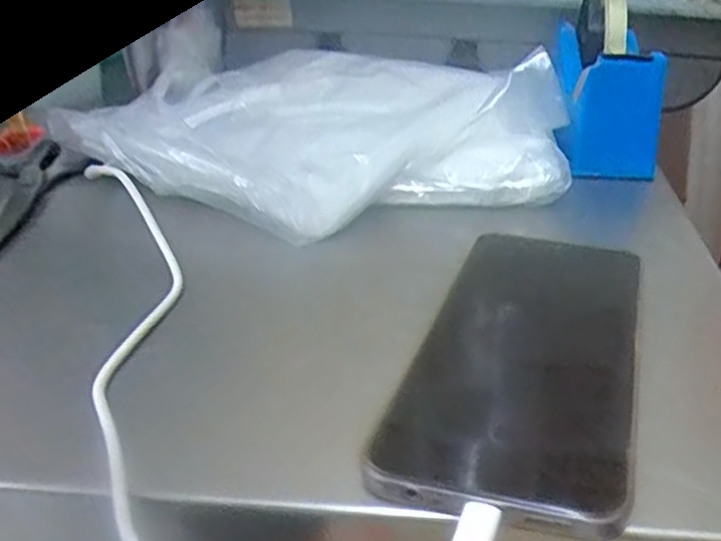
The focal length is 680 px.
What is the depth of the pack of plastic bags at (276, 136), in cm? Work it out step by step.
Edges: (60, 146), (550, 60)
Physical size ≈ 33.4 cm
Size in pixels = √((550 − 60)² + (146 − 60)²) = 497 px
Distance = focal length × physical size ÷ size in pixels = 680 × 33.4 ÷ 497 = 45.7 cm
